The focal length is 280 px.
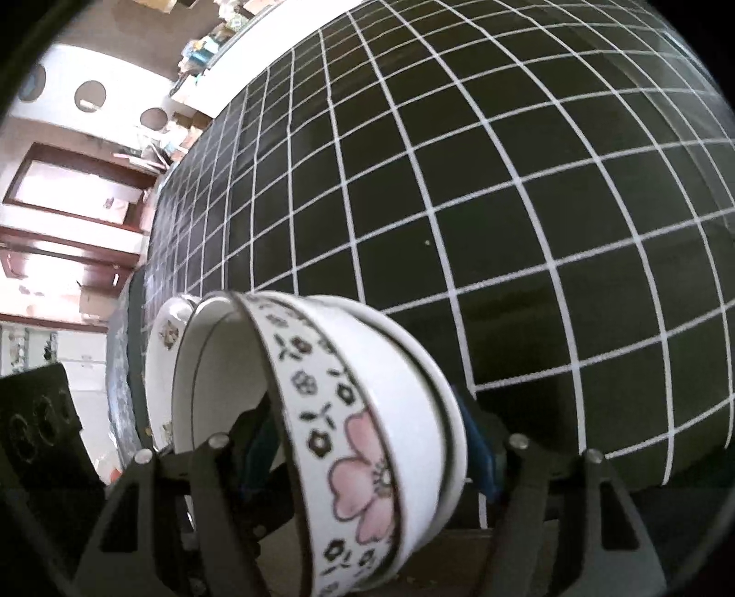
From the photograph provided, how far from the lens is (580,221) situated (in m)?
0.115

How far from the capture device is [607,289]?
0.105 meters

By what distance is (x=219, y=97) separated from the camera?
1.125 m

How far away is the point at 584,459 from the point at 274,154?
341mm

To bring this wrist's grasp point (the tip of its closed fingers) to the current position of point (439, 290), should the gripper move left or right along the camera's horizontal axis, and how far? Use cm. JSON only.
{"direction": "right", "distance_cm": 3.9}

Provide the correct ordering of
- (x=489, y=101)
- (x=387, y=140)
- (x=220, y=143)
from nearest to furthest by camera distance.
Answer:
(x=489, y=101)
(x=387, y=140)
(x=220, y=143)

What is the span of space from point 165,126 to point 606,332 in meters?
2.229

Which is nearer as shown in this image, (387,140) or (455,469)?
(455,469)

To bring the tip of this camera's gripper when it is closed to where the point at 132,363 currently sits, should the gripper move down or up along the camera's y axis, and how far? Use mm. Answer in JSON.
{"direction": "down", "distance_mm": 115}

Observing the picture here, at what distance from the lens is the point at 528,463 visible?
0.202 feet

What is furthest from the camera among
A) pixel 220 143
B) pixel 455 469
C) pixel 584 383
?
pixel 220 143

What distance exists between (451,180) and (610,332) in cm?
12.8

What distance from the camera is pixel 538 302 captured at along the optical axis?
0.412ft

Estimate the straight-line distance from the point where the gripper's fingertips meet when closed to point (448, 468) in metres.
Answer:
0.059

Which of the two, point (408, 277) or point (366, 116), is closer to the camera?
point (408, 277)

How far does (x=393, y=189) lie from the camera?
17.7 cm

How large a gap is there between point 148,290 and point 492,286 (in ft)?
2.048

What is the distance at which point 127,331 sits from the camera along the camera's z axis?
1.979 feet

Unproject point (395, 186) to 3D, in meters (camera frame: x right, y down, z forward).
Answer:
(0.018, -0.084, 0.177)

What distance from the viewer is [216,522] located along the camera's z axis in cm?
4.3

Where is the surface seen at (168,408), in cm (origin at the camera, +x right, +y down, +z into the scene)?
(-25.7, 12.5, 27.6)

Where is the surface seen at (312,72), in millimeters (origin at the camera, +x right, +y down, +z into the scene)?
(-73, -307, 258)

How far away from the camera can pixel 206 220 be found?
1.071ft

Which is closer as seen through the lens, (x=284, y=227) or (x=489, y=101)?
(x=489, y=101)

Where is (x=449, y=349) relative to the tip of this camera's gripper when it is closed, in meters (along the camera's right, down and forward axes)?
(0.043, -0.015, 0.019)

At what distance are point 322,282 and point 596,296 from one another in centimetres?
17.5

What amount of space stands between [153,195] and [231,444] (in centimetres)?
367.5
